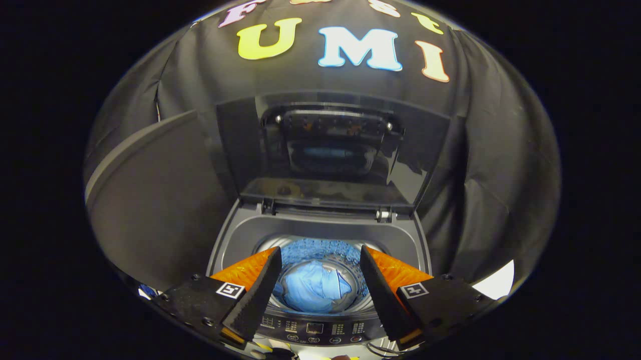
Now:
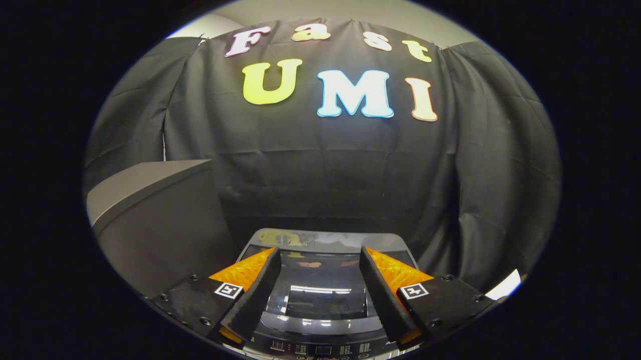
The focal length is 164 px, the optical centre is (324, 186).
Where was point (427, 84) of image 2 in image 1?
[439, 49]
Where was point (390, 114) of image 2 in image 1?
[399, 68]
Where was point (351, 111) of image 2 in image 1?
[356, 62]
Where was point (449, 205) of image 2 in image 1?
[455, 168]
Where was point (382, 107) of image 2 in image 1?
[390, 61]
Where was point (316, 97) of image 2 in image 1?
[317, 49]
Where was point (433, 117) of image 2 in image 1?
[445, 78]
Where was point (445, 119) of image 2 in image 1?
[457, 83]
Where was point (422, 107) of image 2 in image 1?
[434, 68]
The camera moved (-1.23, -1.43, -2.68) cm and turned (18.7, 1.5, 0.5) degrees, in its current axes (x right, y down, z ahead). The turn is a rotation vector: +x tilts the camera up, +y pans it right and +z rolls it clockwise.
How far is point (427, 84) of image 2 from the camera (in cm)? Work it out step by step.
In image 1: (439, 49)
Lens distortion: too large to triangulate
Depth by eye ≈ 57.3 cm
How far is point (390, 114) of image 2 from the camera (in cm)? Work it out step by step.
In image 1: (399, 68)
Lens distortion: too large to triangulate
Depth by eye ≈ 63.9 cm
